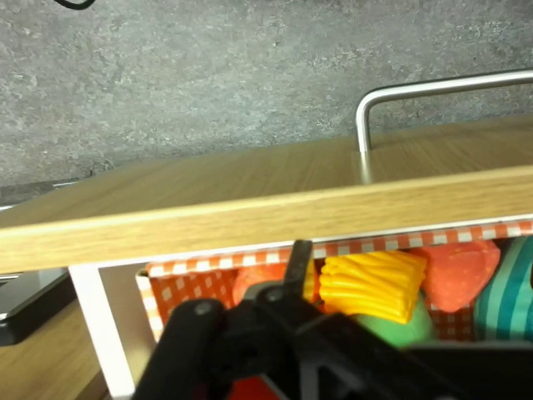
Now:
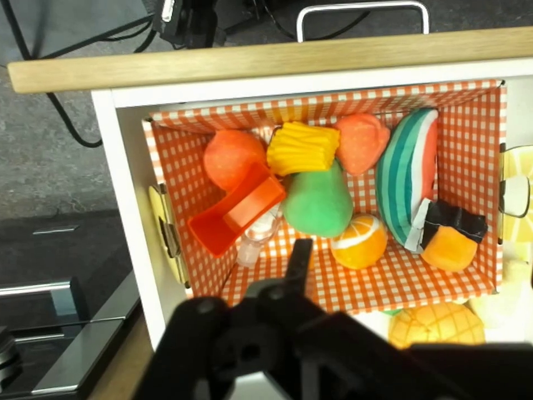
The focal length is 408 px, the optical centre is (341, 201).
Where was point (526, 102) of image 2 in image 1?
out of view
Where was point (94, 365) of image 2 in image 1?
[45, 296]
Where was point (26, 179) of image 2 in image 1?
[58, 138]
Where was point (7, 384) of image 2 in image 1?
out of view
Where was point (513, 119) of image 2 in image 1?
out of view
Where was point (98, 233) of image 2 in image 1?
hidden
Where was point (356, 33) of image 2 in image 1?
out of view
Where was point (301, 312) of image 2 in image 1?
on the gripper
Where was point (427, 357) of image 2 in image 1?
on the gripper
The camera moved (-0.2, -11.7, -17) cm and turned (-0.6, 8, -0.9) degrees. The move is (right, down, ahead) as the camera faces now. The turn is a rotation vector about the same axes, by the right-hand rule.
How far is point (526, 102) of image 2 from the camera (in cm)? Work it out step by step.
Same point in image 1: out of view, so can't triangulate
Depth by eye ≈ 40.8 cm
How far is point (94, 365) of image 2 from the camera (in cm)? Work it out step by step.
Same point in image 1: (45, 296)
Lens distortion: small
Without the rotation = (45, 296) rotated by (0.6, -8, 0.9) degrees = (-53, 297)
Disparity in x = -53 - 94 = -147 px
Pixels from centre = -53 - 341 = -394 px
Depth = (focal length · move right - pixels from centre · move ahead) / disparity = (408 · (-0.2) - (-394) · (-17)) / (-147) = (-81.6 - 6698) / (-147) = -6779.6 / (-147) = 46.1 cm
